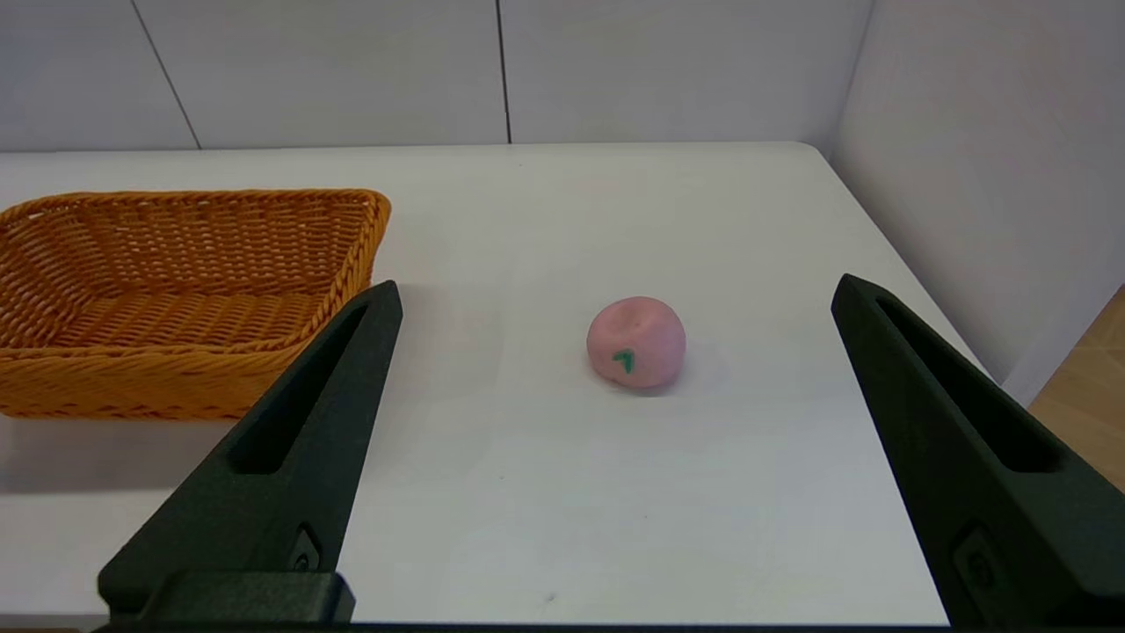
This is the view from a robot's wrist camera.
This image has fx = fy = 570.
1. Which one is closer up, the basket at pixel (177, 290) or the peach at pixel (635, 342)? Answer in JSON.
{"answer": "peach"}
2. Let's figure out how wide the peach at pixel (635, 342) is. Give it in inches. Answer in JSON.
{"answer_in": 2.5}
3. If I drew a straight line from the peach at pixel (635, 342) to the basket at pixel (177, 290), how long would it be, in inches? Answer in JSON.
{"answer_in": 14.8}
